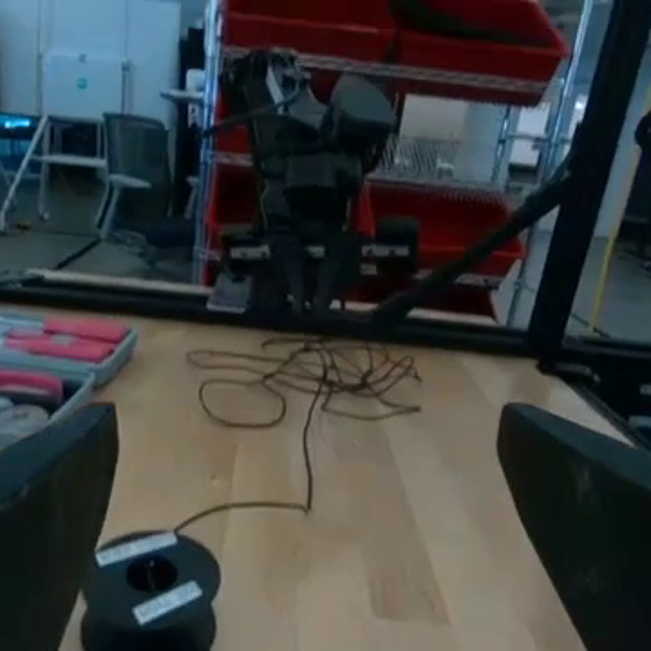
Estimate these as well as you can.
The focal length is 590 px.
Looking at this frame, should the TCP go left to align with the puck at (149, 588)? (yes/no) Answer: Yes.
Along the tool's pointing axis, how far past the tip is the puck at (149, 588)? Use m. Round it. Answer: 0.13 m.
Determine the vertical component, in the gripper camera image, of the puck at (149, 588)'s offset from the gripper's pointing line. Use m. Round it. Answer: 0.16 m down.
